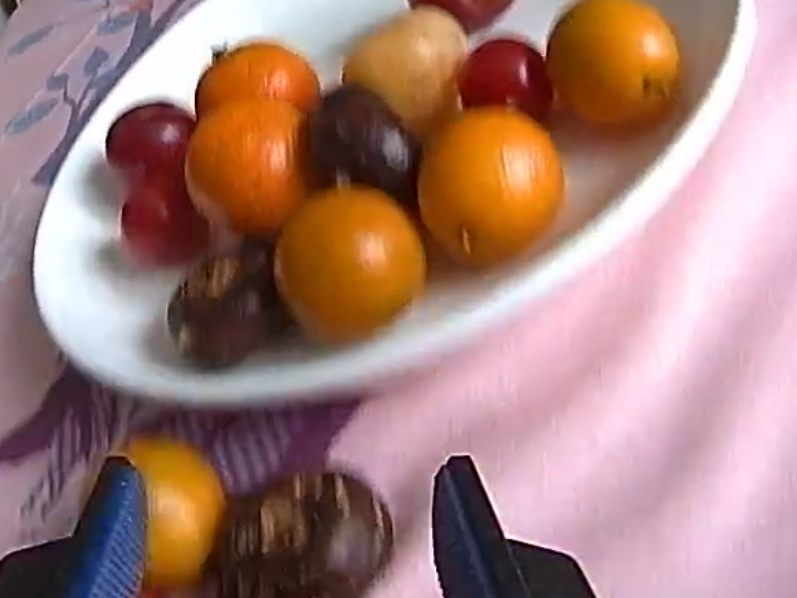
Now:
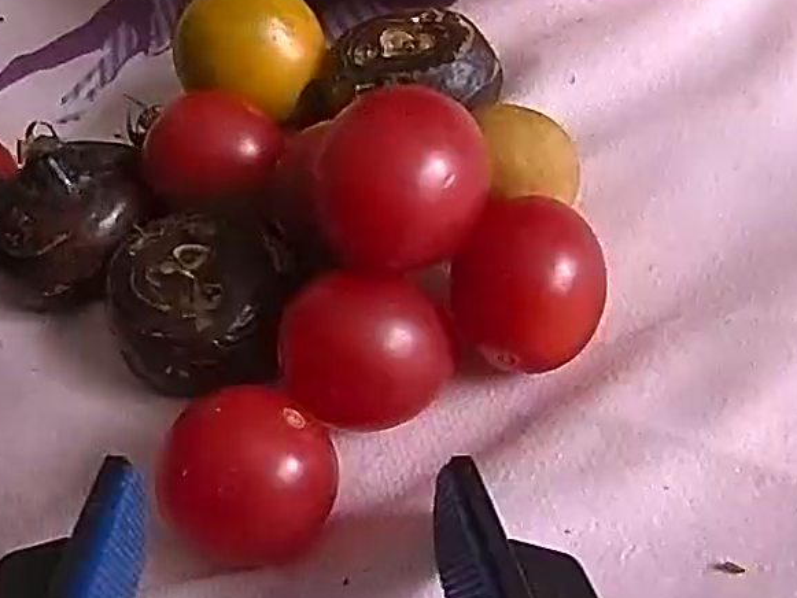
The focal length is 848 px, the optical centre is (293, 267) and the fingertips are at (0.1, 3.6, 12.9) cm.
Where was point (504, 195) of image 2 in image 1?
out of view
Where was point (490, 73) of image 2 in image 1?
[373, 542]
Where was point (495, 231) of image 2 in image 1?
out of view
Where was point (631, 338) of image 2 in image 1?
out of view
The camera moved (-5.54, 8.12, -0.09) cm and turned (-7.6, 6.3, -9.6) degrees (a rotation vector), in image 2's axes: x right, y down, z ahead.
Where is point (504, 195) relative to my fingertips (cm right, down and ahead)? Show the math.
Same point in image 1: out of view, so can't triangulate
Estimated depth: about 15.0 cm
Right of the camera = (x - centre x) * depth / focal length = (504 - 293) * 15.0 / 848 = 3.7 cm
Down from the camera = (y - centre y) * depth / focal length = (195 - 267) * 15.0 / 848 = -1.3 cm
From the fingertips = (right, down, depth) - fingertips = (3.7, -1.3, 15.0) - (0.1, 3.6, 12.9) = (3.6, -4.9, 2.1) cm
Would the fingertips close on that exact spot? no
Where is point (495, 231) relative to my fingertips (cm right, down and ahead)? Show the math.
Same point in image 1: out of view, so can't triangulate
Estimated depth: about 13.5 cm
Right of the camera = (x - centre x) * depth / focal length = (495 - 293) * 13.5 / 848 = 3.2 cm
Down from the camera = (y - centre y) * depth / focal length = (231 - 267) * 13.5 / 848 = -0.6 cm
From the fingertips = (right, down, depth) - fingertips = (3.2, -0.6, 13.5) - (0.1, 3.6, 12.9) = (3.1, -4.2, 0.6) cm
Would the fingertips close on that exact spot? no
